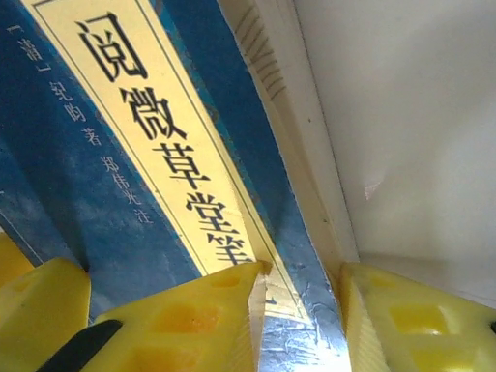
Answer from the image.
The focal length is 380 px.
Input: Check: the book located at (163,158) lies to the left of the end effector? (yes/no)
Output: Yes
